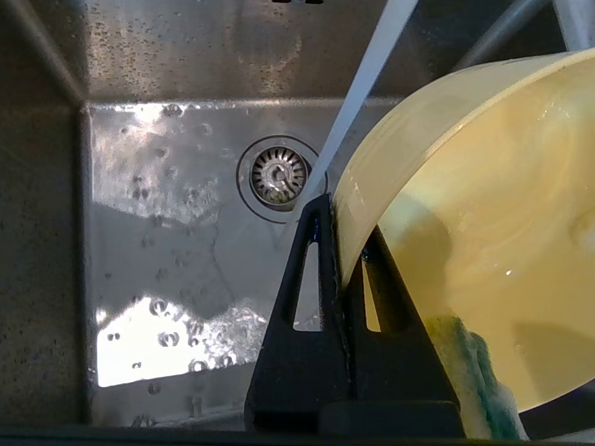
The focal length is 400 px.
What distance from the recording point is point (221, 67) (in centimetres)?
42.6

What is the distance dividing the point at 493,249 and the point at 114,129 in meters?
0.424

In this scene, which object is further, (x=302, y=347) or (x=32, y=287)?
(x=32, y=287)

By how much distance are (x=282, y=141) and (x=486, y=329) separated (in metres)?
0.376

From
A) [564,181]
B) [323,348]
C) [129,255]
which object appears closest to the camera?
[323,348]

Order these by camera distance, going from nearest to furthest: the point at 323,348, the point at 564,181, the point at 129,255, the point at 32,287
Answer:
the point at 323,348 → the point at 564,181 → the point at 32,287 → the point at 129,255

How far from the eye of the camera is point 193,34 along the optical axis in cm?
37.2

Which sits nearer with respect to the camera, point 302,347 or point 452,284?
point 302,347

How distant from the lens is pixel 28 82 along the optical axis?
33.9 centimetres

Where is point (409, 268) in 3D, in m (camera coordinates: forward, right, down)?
(0.166, 0.047, 0.019)

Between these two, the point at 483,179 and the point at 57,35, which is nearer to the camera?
the point at 483,179

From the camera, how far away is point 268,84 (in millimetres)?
467

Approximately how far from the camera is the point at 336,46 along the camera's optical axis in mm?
417

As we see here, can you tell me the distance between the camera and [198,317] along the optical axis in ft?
1.426

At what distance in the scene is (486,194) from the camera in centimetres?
15.8

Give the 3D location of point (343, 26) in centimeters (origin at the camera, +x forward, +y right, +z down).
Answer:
(39.1, 4.4, -19.1)

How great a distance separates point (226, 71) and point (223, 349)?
11.89 inches

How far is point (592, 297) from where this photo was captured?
14.4 centimetres

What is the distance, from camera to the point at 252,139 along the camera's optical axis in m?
0.486

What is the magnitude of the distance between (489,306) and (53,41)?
1.318ft

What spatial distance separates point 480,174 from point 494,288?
0.047m

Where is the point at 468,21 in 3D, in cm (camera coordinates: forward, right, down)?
(40.4, 17.3, -20.3)
